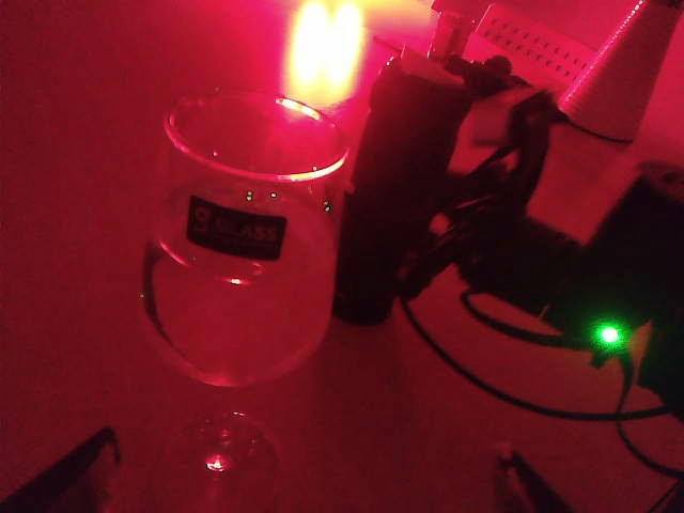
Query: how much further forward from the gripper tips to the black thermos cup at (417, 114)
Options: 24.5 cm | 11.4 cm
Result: 24.5 cm
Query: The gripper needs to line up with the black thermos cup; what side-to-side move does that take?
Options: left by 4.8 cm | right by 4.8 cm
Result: right by 4.8 cm
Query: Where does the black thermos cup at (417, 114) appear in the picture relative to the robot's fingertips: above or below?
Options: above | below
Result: above
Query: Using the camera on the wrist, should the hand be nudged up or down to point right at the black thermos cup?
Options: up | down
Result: up
